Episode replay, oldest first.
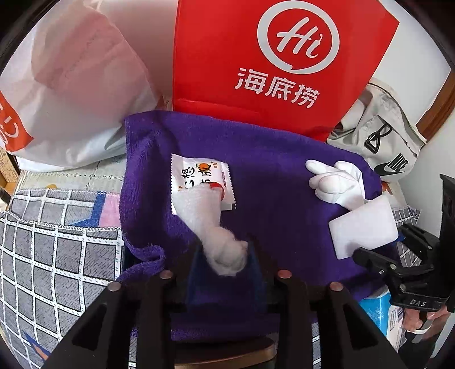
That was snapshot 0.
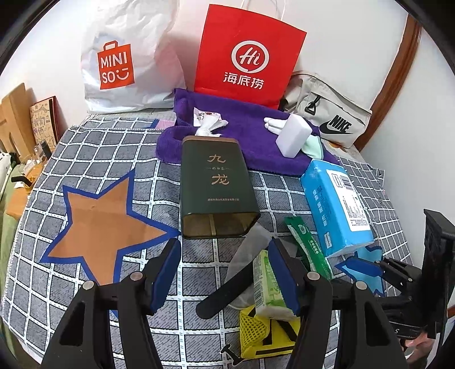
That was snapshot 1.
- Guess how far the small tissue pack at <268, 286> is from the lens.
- 147 millimeters
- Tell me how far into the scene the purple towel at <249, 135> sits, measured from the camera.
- 348 millimeters
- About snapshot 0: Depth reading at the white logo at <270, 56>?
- 121 millimeters
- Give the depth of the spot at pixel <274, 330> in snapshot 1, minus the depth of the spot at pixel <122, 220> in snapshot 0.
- 34 millimeters
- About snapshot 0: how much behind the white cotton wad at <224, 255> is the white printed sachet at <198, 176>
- 69 millimeters
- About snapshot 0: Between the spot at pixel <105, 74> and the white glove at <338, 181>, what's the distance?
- 275 millimeters
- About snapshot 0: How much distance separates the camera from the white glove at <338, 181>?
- 189 millimeters
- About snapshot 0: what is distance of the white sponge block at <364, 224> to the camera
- 134 millimeters
